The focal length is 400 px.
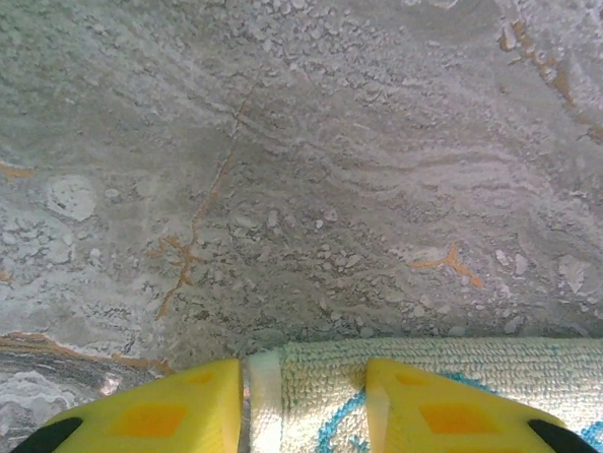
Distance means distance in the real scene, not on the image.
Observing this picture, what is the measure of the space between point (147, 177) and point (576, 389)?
11.6 centimetres

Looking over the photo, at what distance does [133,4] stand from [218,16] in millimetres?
17

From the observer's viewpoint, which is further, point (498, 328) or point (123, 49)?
point (498, 328)

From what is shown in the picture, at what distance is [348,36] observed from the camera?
0.087 metres

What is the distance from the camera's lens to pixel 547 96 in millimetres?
95

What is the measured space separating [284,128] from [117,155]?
1.47 inches

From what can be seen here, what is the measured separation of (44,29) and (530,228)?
120mm

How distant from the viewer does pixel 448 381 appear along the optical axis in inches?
3.02

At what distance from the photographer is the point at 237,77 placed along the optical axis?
8.6 cm

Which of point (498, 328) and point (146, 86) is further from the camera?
point (498, 328)

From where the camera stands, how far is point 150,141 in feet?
0.285

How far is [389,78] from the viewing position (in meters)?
0.090

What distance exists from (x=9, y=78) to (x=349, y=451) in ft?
0.376

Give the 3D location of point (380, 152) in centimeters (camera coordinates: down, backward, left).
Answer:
(-1.7, -9.3, -1.8)

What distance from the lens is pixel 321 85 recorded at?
89 mm

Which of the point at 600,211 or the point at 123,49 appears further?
the point at 600,211

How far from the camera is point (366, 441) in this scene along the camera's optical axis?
99 mm

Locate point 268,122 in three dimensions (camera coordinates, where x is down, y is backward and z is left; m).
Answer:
(-0.023, -0.089, 0.007)

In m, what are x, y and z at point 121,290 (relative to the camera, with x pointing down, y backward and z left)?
(0.015, -0.092, 0.042)

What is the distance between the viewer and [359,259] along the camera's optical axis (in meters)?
0.098
